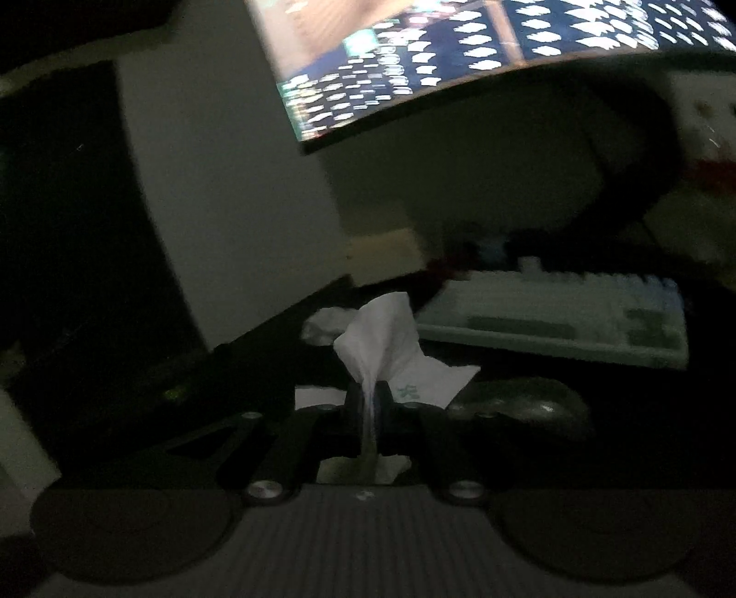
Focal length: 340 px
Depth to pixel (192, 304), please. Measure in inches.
47.3 inches

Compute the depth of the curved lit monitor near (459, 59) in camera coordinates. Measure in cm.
25.4 centimeters

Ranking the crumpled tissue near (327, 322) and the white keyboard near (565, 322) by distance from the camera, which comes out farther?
the crumpled tissue

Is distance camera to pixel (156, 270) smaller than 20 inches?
no

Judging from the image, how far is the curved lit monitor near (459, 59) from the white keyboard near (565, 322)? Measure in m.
0.272 meters

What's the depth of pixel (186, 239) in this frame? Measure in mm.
1156 millimeters

